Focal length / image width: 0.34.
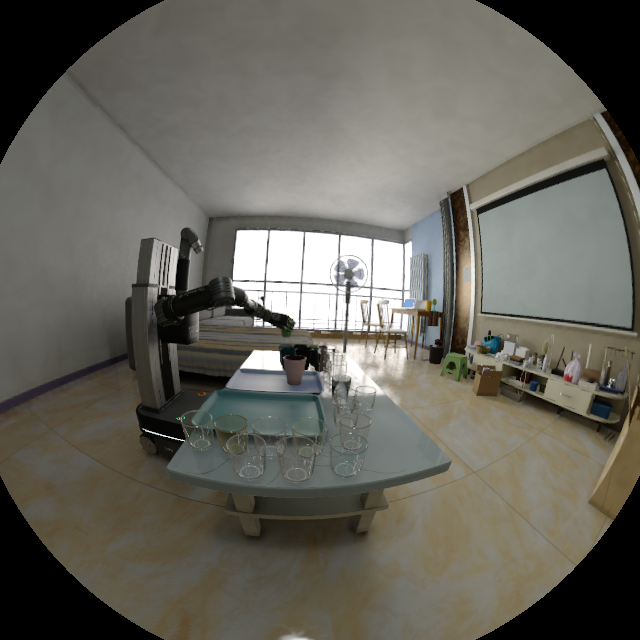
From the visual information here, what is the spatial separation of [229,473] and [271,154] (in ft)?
10.15

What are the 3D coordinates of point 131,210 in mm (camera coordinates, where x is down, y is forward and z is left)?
(-1360, 1678, 2342)

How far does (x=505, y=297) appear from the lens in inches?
69.98

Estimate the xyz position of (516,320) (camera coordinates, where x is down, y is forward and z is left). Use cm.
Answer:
(0.5, 165.9, -216.1)

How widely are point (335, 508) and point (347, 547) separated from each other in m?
0.19

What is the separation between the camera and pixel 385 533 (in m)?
0.46

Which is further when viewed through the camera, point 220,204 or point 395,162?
point 220,204

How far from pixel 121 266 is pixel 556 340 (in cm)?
471.2

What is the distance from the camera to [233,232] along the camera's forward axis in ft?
14.11

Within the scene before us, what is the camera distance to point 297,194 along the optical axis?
3.35 m

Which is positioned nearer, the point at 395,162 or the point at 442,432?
the point at 442,432

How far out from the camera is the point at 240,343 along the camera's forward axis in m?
1.86

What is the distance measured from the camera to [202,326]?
227.2 cm

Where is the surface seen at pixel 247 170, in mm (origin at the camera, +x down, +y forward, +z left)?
(-2197, 2495, 1065)

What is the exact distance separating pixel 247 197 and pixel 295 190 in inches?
37.49

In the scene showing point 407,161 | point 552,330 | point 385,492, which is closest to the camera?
point 385,492

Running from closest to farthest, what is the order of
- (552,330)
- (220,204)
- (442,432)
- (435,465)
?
(435,465) < (442,432) < (552,330) < (220,204)

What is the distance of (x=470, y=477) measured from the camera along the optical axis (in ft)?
2.12

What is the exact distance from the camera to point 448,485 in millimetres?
639

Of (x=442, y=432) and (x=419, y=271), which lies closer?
(x=442, y=432)

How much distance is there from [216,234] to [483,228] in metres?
5.06

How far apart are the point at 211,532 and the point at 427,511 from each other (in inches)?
31.39

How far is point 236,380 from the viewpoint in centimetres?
77.0
